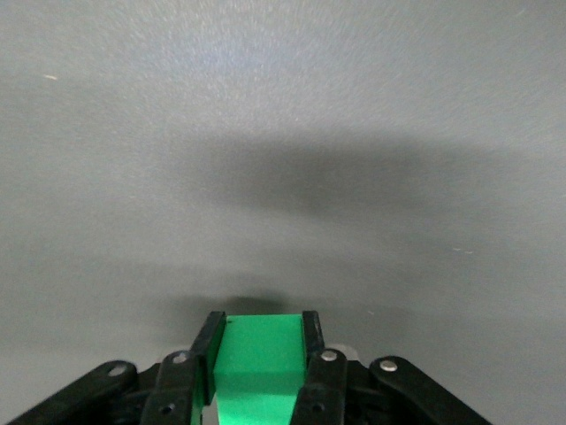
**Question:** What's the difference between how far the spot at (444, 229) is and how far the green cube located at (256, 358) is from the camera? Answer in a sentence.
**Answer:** Behind the green cube located at (256, 358), at a greater camera distance, sits the spot at (444, 229), by 22 millimeters.

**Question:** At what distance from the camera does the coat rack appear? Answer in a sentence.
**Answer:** I don't see the coat rack anywhere in the frame.

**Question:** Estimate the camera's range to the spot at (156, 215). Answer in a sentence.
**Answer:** Seen from the camera, the spot at (156, 215) lies at a depth of 160 millimeters.

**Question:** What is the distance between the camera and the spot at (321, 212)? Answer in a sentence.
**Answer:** The spot at (321, 212) appears at a camera distance of 157 millimeters.

